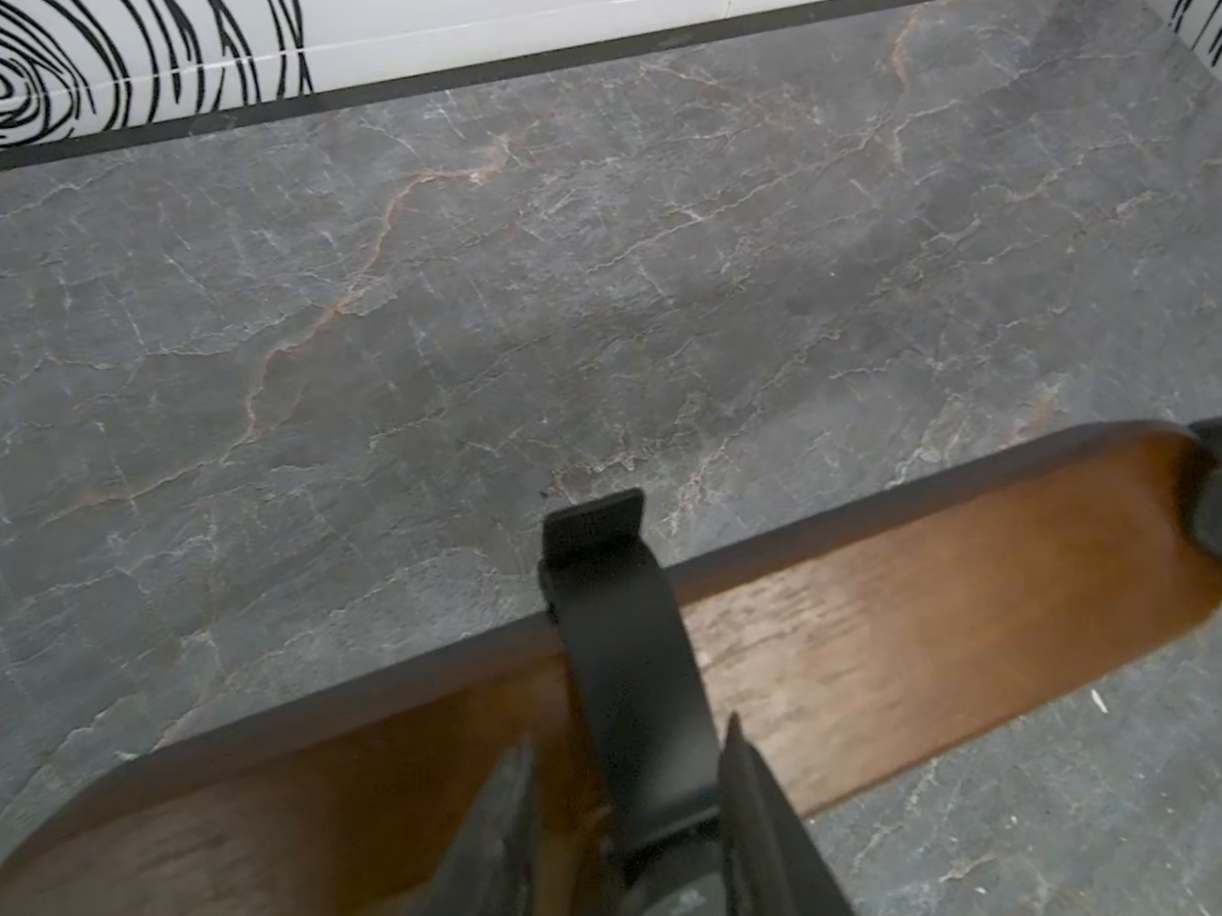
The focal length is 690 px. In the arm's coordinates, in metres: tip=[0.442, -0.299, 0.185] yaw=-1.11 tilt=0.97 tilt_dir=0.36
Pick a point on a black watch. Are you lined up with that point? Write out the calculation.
Black watch: pixel (621, 648)
Spot straight below the gripper: (614, 774)
Error right in the image ≈ 0.000 m
Error up in the image ≈ 0.017 m
Image right, in the arm's axes = (cos(yaw), sin(yaw)) = (cos(-1.11), sin(-1.11)) = (0.445, -0.896)
Image up, in the arm's axes = (-sin(yaw), cos(yaw)) = (0.896, 0.445)
Move = error right * image right + error up * image up = 0.000 * (0.445, -0.896) + 0.017 * (0.896, 0.445) = (0.015, 0.008) m
Target = tip + move = (0.442, -0.299) + (0.015, 0.008) = (0.457, -0.291) m
Distance to move = sqrt(0.015^2 + 0.008^2) = 0.017 m
Lined up (within 0.02 m)? 0.017 < 0.02, so yes
